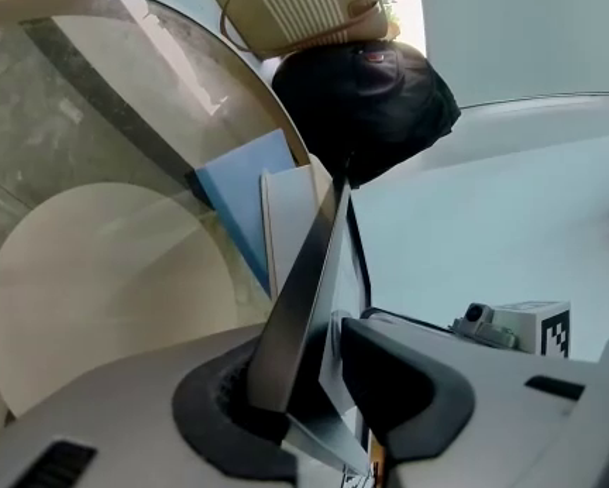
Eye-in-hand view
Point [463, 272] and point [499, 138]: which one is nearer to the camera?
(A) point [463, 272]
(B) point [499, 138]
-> (B)
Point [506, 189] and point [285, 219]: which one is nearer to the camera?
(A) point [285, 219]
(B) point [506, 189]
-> (A)
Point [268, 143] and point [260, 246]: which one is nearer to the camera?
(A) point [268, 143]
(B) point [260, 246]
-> (B)
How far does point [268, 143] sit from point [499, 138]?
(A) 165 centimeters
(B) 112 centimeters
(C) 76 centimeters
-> (C)
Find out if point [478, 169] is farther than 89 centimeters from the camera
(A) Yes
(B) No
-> (B)
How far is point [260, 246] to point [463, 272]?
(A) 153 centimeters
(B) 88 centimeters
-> (B)
